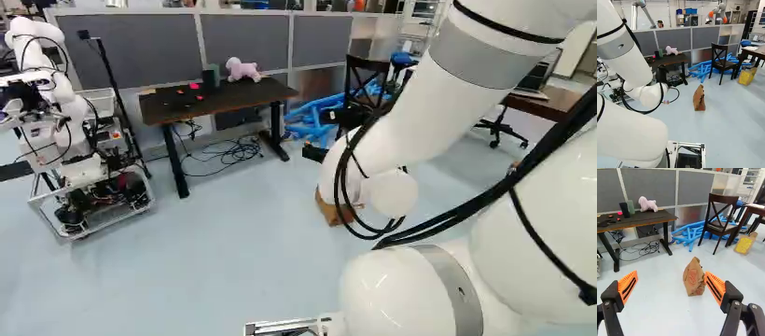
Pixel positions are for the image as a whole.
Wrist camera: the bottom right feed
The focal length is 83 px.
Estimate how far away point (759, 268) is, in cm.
133.5
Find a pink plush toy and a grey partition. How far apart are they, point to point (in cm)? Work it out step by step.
Pink plush toy: pixel (648, 204), depth: about 132.1 cm
Grey partition: pixel (649, 189), depth: about 132.9 cm
Difference across the image: about 24.8 cm
Depth difference = 132.9 - 132.1 = 0.8 cm
Straight-line distance = sqrt(difference across the image^2 + depth difference^2) = sqrt(24.8^2 + 0.8^2) = 24.8 cm
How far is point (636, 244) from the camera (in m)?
1.78
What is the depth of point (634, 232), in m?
1.64
